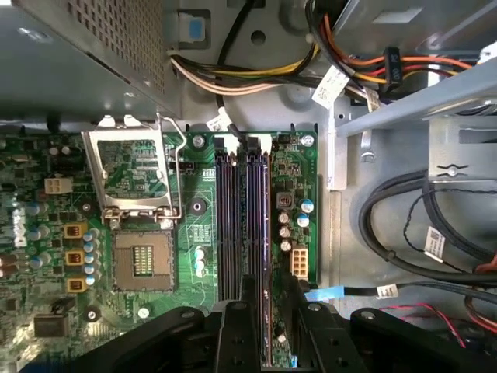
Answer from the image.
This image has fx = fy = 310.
The motherboard is how far from the camera? Measure in mm.
=> About 209 millimeters from the camera.
From this photo, how wide is the open processor socket? Measure in mm.
=> I'd say 40 millimeters.
Report the point-to-point distance between the small cream connector @ column 299, row 263 and the motherboard @ column 195, row 234. Measure in mm.
=> About 72 millimeters, straight-line.
Any idea how far the ram @ column 258, row 234 is from the open processor socket @ column 144, row 260? Measure in mm.
=> It comes to 80 millimeters.
